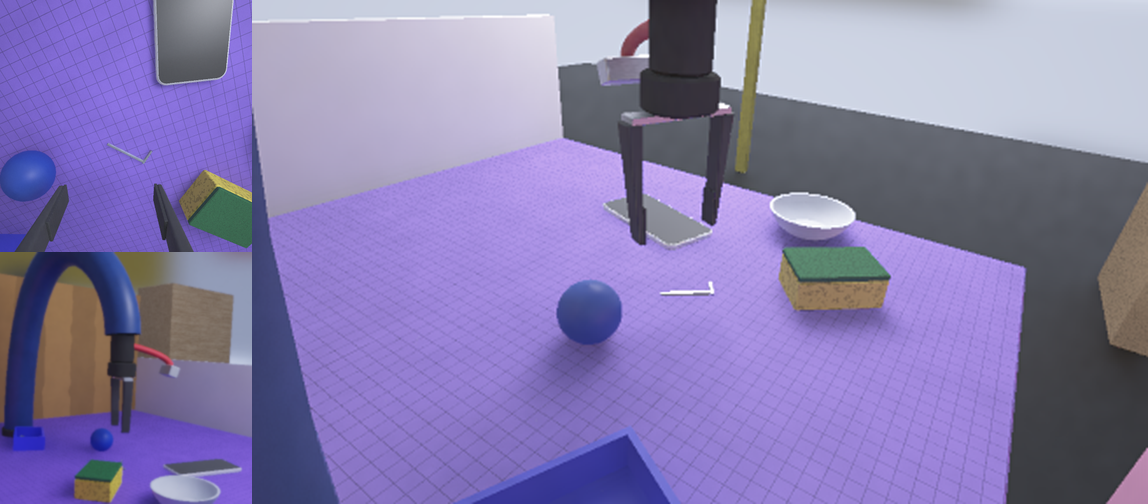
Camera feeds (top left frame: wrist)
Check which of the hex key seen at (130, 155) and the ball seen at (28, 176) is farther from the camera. The hex key.
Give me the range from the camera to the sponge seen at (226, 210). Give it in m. 0.202 meters.
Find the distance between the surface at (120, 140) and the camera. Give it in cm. 21.1 centimeters.
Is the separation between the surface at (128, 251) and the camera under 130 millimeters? No.
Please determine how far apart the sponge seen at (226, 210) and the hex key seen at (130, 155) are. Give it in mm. 132 millimeters.
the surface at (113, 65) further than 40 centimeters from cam No.
